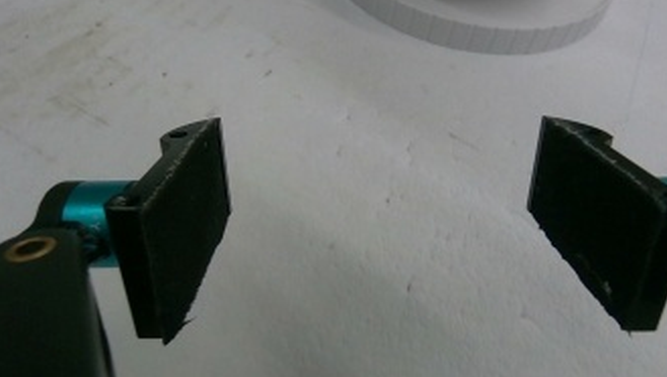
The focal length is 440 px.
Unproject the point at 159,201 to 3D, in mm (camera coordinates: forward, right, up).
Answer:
(77, -30, -2)

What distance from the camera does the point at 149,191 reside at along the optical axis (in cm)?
7.7

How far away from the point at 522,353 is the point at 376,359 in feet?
0.147

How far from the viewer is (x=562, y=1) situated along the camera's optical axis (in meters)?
0.217

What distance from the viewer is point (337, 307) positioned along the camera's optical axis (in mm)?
139

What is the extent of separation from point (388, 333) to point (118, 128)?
126 mm

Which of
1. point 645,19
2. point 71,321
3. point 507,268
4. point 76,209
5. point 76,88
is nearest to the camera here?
point 71,321

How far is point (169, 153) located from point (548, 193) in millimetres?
84

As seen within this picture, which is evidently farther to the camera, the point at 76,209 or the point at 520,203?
the point at 520,203

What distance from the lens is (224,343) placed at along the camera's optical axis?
0.131 metres

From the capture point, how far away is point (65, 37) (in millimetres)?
198

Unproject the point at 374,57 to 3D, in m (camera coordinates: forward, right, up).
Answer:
(0.203, 0.019, 0.061)

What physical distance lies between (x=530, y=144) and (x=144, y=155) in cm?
15.3

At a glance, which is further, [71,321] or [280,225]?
[280,225]

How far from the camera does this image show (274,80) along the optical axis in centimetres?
19.1

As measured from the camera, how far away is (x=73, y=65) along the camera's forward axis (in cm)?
18.9

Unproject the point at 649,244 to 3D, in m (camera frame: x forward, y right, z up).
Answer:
(0.069, 0.050, -0.009)

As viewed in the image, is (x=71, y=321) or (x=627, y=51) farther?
(x=627, y=51)

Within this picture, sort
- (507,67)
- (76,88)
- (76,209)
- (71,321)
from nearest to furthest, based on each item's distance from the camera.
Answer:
(71,321) < (76,209) < (76,88) < (507,67)

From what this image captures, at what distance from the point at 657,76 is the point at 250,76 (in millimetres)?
197

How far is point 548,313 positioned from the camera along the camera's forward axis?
0.141 metres

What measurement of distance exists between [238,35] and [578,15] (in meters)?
0.167

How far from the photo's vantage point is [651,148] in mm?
182
